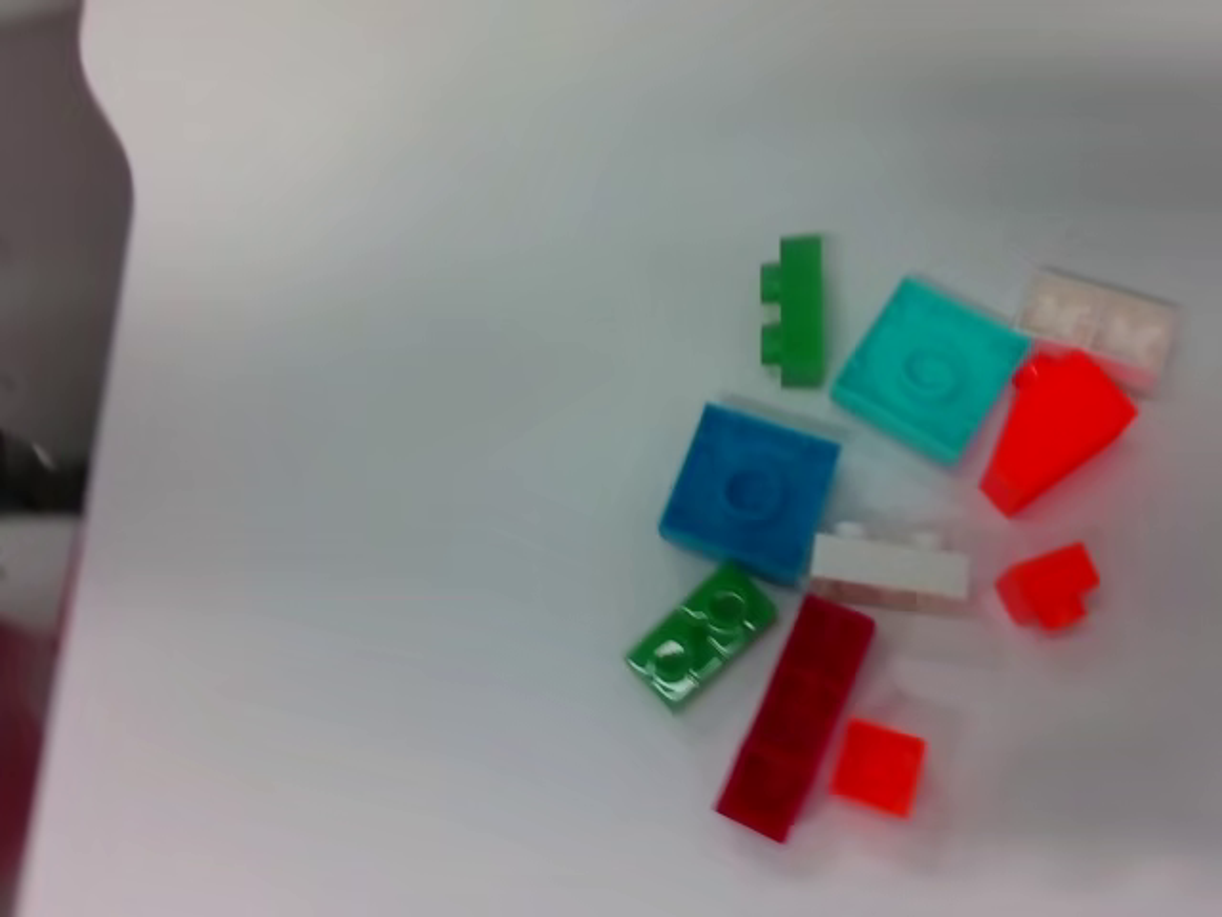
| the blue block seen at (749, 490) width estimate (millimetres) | 32 |
